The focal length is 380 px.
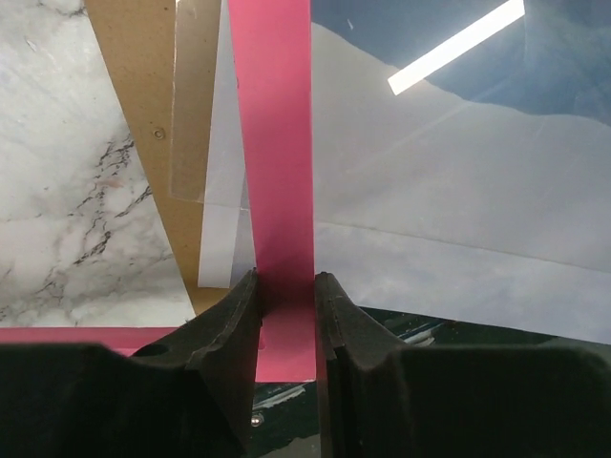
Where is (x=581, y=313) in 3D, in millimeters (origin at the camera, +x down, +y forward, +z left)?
(47, 217, -161)

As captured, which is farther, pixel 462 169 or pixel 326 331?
pixel 462 169

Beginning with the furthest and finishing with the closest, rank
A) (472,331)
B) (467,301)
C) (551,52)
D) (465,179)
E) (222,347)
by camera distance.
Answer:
(472,331)
(467,301)
(465,179)
(551,52)
(222,347)

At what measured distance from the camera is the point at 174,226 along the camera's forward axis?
18.2cm

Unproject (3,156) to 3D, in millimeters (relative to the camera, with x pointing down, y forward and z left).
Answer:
(-34, 164, 135)

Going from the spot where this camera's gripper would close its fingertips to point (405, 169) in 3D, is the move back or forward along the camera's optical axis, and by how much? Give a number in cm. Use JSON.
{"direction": "forward", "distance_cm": 2.0}

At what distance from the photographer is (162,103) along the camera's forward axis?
0.493ft

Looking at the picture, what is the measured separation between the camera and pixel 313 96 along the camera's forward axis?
15.0 centimetres

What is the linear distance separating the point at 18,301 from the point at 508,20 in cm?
27.6

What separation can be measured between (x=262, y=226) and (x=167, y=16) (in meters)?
0.086

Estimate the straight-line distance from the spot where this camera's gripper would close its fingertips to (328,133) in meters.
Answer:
0.064

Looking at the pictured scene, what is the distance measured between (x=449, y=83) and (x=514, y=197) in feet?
0.220

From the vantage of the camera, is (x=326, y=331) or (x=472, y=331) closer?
(x=326, y=331)

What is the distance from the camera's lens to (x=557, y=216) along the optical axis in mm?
185

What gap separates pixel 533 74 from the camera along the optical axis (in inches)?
5.88

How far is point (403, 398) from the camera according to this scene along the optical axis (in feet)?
0.113

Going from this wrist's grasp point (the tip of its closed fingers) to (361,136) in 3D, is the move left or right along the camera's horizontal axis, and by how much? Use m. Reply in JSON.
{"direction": "right", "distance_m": 0.029}

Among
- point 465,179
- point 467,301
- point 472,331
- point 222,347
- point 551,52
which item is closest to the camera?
point 222,347

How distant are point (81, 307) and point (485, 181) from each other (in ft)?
0.747

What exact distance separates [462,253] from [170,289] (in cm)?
16.1

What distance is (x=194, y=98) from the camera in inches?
5.89

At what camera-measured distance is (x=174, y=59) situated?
142mm

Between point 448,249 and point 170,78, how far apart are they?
5.96 inches

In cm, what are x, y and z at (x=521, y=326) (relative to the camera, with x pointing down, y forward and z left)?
(5.6, 22.2, -12.8)

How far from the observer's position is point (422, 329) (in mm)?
239

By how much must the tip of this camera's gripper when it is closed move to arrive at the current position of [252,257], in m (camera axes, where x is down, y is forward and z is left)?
(-0.007, 0.041, 0.022)

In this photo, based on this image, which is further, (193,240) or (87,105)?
(193,240)
